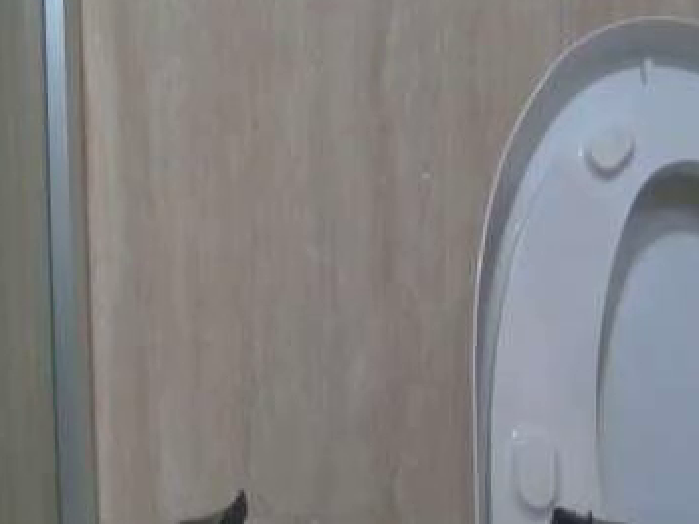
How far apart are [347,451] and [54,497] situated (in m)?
0.348

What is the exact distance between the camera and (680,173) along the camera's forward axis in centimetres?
51.5

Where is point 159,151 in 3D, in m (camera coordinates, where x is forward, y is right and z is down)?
(0.798, -0.229, -0.098)

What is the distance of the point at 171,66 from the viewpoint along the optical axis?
2.627 feet

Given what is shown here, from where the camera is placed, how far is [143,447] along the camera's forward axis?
2.590 ft

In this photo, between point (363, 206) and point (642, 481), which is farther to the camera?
point (363, 206)

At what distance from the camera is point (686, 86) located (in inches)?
20.81

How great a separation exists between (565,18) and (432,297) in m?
0.307

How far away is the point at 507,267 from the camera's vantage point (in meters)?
0.485

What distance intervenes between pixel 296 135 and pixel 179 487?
1.164 ft

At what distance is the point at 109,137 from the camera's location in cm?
80.0

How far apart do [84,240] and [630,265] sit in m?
0.615

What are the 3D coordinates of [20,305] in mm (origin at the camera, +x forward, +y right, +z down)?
(739, -370, 39)

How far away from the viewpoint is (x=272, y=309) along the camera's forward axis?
79.3cm

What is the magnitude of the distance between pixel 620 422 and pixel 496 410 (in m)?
0.131

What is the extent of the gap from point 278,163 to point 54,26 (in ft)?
0.917

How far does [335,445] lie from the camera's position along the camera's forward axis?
791 mm

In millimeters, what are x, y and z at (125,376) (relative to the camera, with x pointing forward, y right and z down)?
(791, -272, 107)

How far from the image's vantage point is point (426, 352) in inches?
31.28

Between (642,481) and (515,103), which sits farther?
(515,103)

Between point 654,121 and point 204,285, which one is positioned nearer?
point 654,121
